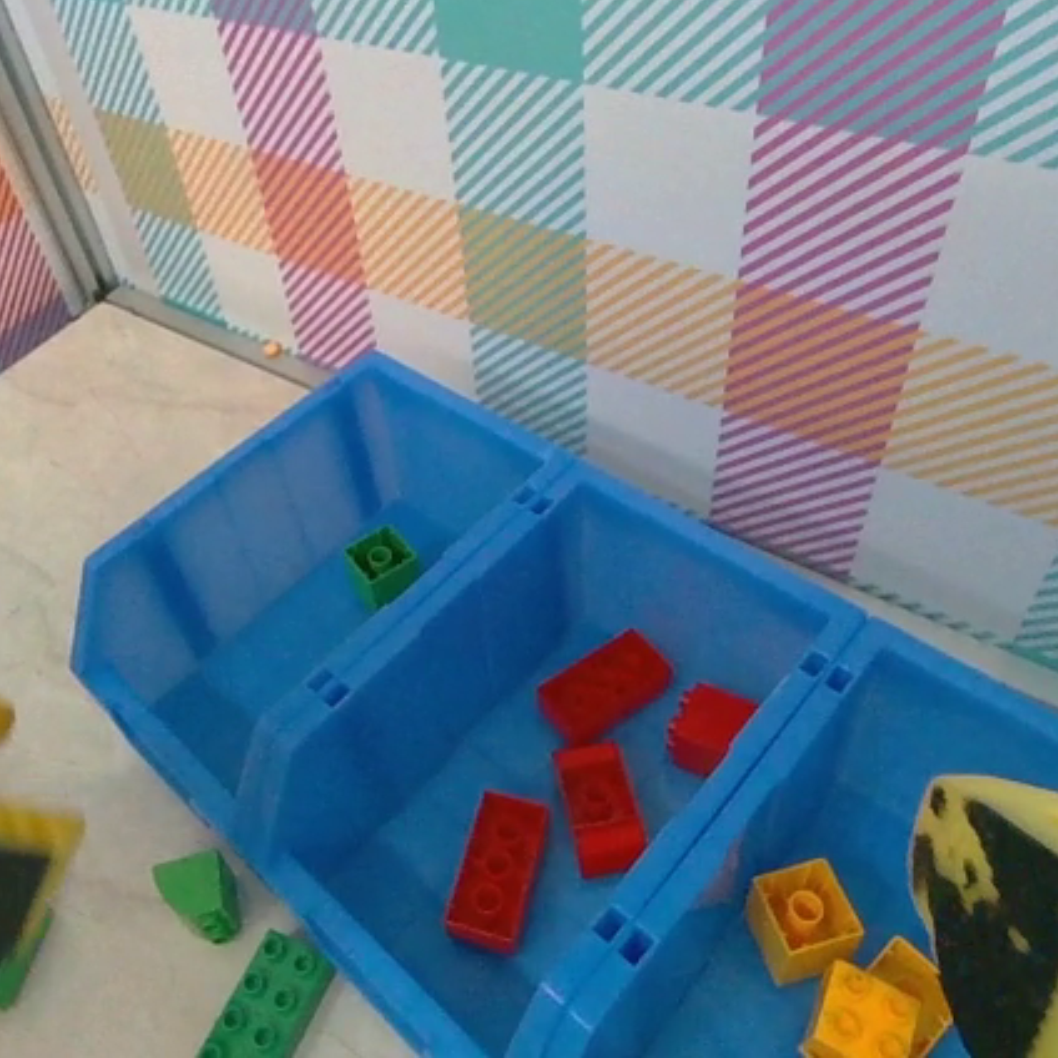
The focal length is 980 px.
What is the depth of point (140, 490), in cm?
68.7
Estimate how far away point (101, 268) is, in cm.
90.3
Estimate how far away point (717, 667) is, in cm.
48.4
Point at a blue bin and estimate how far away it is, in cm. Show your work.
Location: (360, 802)
Opposite edges: (344, 970), (688, 517)
Span in the image = √((688 - 344)² + (970 - 517)²) = 569 px
Real span ≈ 24.6 cm
Distance = focal length × real span / span in the image = 980 × 24.6 / 569 = 42.4 cm
